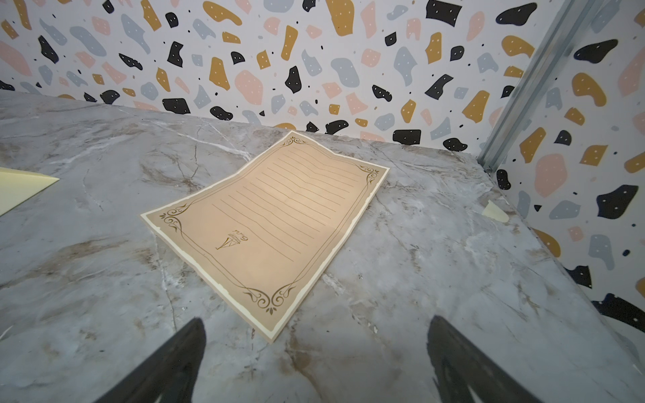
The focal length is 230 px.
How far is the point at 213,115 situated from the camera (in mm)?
499

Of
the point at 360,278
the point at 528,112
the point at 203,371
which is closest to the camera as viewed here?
the point at 203,371

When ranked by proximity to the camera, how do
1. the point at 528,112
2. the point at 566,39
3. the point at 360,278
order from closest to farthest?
1. the point at 360,278
2. the point at 566,39
3. the point at 528,112

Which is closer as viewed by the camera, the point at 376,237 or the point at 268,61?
the point at 376,237

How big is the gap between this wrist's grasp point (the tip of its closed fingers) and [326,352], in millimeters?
98

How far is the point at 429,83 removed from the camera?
41.1 cm

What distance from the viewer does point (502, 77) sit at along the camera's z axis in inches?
15.38

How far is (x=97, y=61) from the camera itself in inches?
18.08

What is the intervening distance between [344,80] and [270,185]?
250mm

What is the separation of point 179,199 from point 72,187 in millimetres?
135

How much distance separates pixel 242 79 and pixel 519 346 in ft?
1.744

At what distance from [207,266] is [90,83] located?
0.554 meters

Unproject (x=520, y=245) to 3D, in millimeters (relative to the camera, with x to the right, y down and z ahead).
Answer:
(244, 52, 272)

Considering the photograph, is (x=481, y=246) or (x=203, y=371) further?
(x=481, y=246)

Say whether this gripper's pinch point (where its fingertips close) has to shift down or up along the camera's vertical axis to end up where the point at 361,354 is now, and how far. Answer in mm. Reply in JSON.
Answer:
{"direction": "down", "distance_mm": 61}

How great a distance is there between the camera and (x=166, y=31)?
0.416 m

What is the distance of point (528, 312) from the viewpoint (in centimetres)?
21.0

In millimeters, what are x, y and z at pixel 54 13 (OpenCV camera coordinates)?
(-485, -321, 418)

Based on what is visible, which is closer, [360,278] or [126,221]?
[360,278]

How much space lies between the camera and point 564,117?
33.6 cm

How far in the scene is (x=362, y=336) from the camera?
0.183 metres

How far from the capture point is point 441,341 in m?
0.085

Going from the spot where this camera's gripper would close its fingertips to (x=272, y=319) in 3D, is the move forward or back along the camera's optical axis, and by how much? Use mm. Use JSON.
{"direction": "forward", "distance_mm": 92}

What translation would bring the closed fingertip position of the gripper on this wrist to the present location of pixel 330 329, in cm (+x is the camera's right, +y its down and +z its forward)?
(1.2, 4.9, 9.1)

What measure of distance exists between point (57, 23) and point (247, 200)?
525 millimetres

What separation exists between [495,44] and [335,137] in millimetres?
292

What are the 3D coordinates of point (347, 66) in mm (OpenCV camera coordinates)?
(55, -226, 412)
